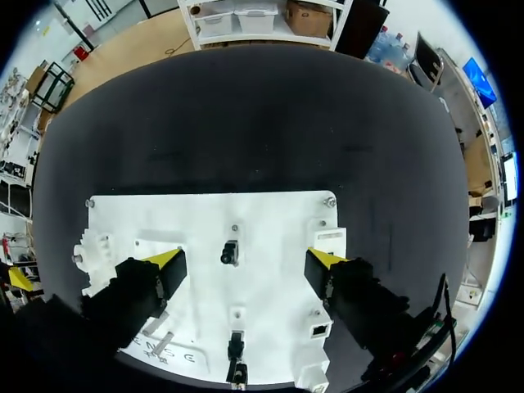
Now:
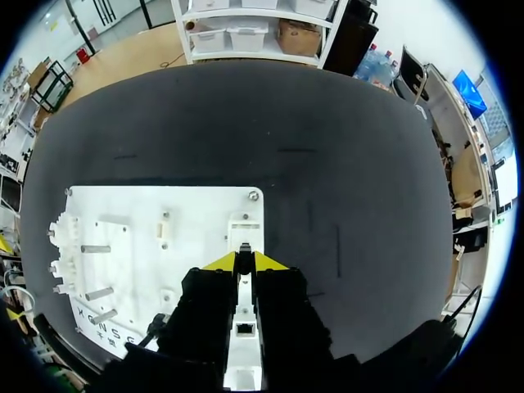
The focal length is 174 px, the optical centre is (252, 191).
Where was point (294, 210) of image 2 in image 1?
[360, 211]
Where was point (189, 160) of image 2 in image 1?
[251, 160]
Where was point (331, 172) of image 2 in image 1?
[386, 172]
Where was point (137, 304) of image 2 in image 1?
[201, 324]
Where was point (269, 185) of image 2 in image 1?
[338, 187]
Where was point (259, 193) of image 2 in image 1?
[334, 197]
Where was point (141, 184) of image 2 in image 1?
[191, 191]
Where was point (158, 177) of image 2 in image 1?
[213, 182]
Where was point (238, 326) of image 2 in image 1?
[314, 329]
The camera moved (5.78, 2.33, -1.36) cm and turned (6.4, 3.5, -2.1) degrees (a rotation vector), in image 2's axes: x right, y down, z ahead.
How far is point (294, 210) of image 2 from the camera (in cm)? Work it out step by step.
Match in image 1: (360, 211)
Lens distortion: too large to triangulate
Depth ≈ 16.8 cm
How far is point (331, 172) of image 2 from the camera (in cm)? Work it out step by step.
Match in image 1: (386, 172)
Lens distortion: too large to triangulate
Depth ≈ 18.1 cm
